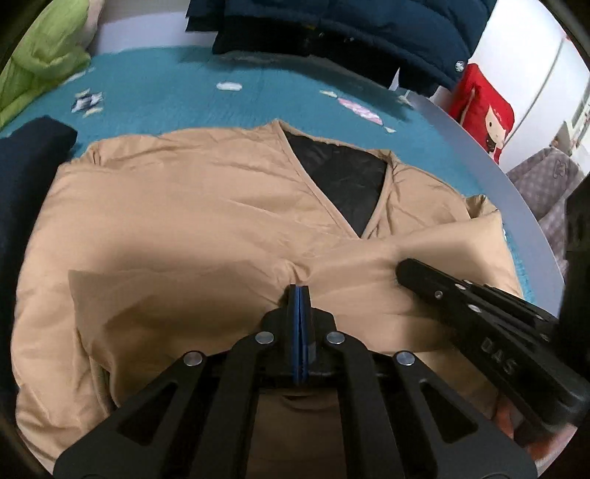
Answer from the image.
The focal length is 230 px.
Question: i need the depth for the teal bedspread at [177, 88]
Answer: around 247 millimeters

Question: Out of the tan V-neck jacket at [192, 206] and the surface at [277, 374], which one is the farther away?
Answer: the tan V-neck jacket at [192, 206]

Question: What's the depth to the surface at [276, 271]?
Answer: around 114 millimeters

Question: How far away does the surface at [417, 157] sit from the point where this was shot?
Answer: around 325 millimeters

